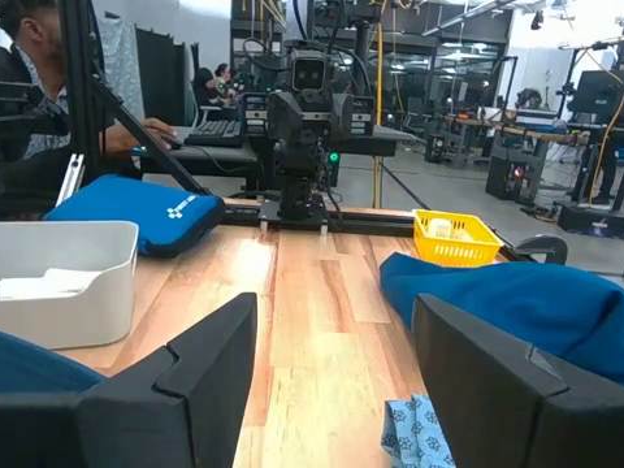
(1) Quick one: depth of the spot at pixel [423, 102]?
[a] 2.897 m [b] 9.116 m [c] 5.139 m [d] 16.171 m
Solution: [c] 5.139 m
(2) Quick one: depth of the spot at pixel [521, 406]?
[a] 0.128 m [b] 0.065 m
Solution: [b] 0.065 m
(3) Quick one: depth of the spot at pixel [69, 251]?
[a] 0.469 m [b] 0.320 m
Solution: [a] 0.469 m
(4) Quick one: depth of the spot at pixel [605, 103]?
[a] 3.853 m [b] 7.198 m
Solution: [a] 3.853 m
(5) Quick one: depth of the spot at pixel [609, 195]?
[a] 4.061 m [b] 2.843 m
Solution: [a] 4.061 m
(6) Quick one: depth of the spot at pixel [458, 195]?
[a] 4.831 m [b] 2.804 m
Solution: [a] 4.831 m
